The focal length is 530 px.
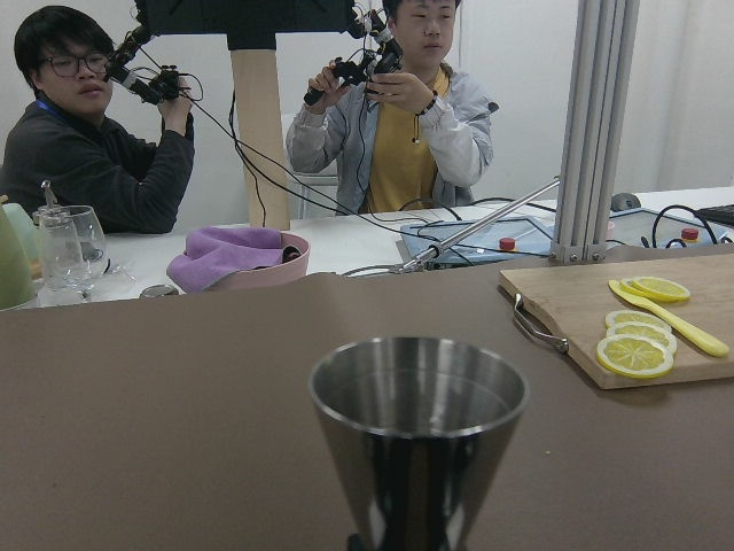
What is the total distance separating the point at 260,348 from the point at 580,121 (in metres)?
0.459

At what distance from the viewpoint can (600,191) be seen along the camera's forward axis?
0.676m

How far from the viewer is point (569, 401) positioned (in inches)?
16.93

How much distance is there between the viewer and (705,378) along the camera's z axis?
449 millimetres

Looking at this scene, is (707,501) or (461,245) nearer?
(707,501)

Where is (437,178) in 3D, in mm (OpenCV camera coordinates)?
(192, -275, 1467)

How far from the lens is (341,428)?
0.508ft

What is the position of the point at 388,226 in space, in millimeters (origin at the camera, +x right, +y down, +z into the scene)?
(49, -124, 1271)

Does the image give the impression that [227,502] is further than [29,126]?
No

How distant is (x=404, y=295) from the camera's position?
0.635 metres

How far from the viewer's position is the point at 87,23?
1271 mm

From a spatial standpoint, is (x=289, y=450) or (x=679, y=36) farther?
(x=679, y=36)

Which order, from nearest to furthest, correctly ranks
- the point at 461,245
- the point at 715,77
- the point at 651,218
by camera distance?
the point at 461,245, the point at 651,218, the point at 715,77

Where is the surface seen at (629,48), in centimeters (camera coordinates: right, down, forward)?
(30.4, -26.7, 61.7)

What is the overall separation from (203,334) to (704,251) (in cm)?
67.7

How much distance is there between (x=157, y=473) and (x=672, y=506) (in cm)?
33.4

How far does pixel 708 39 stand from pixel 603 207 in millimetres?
2122

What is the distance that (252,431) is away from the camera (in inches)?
16.01

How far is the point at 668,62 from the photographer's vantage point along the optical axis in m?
2.395

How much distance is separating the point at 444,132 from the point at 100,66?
85.4 cm

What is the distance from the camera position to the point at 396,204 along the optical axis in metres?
1.465

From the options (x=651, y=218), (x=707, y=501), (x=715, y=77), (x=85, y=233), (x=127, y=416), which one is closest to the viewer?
(x=707, y=501)

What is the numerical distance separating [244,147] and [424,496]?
112.9 centimetres
